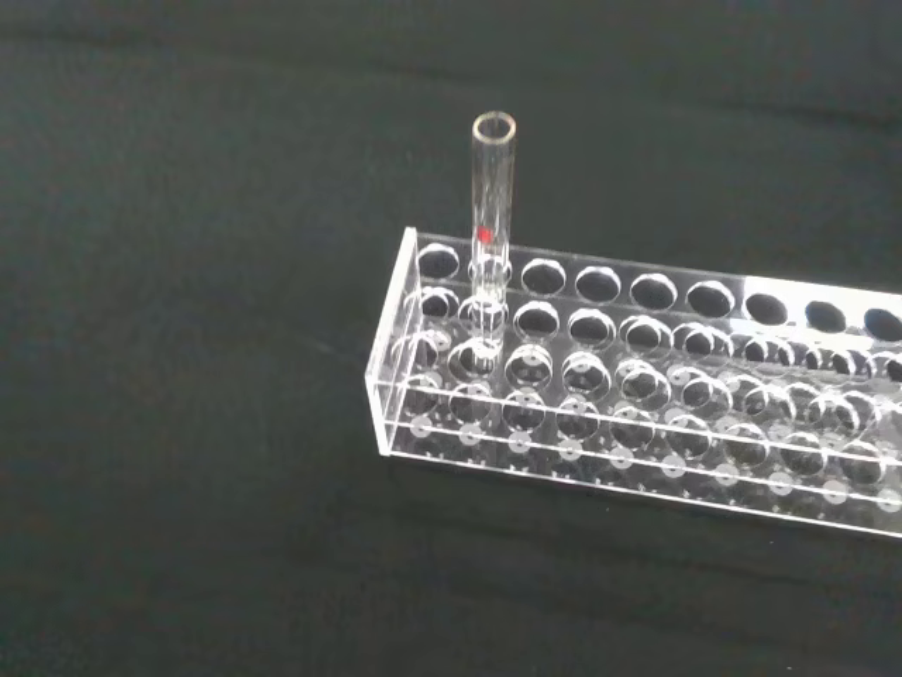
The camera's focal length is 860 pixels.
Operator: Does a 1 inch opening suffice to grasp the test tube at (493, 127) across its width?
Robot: Yes.
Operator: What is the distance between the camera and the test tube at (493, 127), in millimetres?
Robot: Maybe 319 millimetres.
